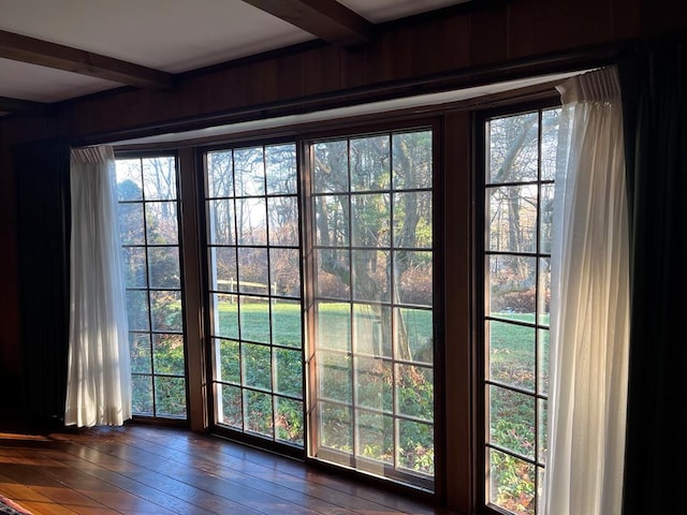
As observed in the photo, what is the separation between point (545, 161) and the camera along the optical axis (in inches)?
94.8

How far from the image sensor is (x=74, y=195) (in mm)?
3854

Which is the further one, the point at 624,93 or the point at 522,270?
the point at 522,270

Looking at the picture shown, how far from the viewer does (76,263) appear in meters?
3.87

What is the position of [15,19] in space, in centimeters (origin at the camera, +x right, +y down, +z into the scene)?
(-140, -101, 230)

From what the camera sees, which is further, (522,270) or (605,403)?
(522,270)

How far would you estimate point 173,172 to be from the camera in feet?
12.6

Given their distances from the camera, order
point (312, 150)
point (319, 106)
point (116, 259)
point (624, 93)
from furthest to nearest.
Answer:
point (116, 259) → point (312, 150) → point (319, 106) → point (624, 93)

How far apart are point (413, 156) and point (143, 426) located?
2.86 metres

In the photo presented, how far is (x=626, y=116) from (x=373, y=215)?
144 cm

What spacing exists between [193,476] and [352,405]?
1.05 meters

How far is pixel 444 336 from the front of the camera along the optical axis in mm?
2785

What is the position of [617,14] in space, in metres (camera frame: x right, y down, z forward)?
(0.96, -0.85, 1.89)

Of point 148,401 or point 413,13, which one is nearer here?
point 413,13

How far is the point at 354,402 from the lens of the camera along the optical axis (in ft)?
10.5

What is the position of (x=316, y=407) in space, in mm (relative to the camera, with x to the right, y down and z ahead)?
(-171, 934, 3373)

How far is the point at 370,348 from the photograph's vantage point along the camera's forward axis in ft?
10.2

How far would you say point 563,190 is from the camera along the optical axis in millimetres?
2098

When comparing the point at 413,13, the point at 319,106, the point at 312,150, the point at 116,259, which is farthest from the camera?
the point at 116,259

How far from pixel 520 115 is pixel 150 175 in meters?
2.62

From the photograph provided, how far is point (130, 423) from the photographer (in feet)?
13.4

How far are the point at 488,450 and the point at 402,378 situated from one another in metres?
0.58

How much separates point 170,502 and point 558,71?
2.83 m
